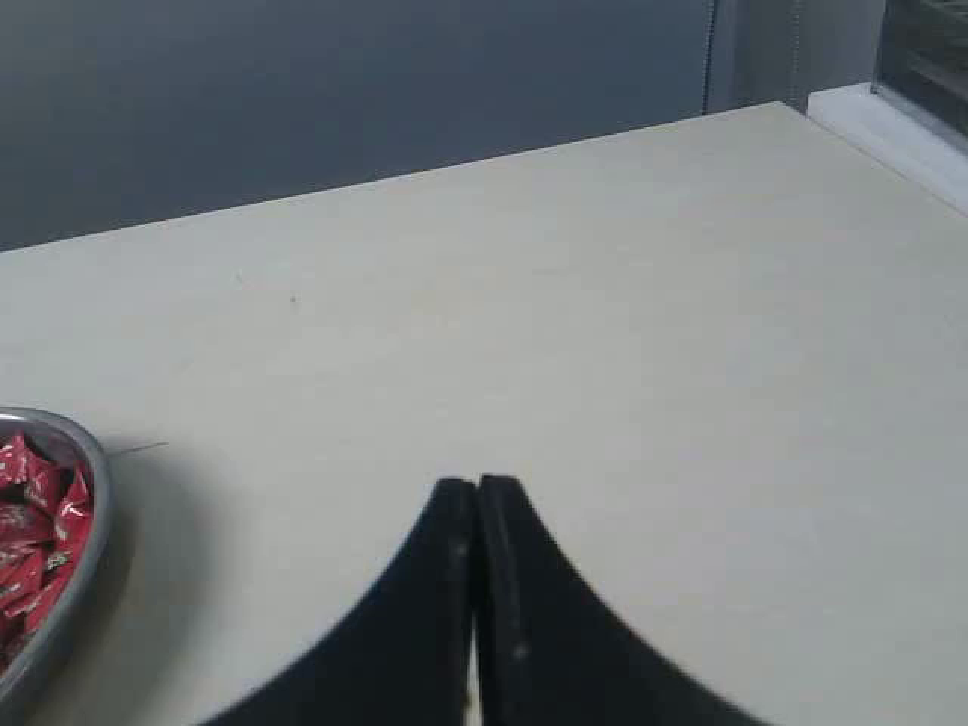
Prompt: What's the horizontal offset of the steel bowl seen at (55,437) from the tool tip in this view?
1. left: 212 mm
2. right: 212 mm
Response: 1

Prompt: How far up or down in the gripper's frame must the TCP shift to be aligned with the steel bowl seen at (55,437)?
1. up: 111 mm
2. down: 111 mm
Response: 2

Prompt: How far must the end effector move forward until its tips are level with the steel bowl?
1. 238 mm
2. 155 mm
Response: 1

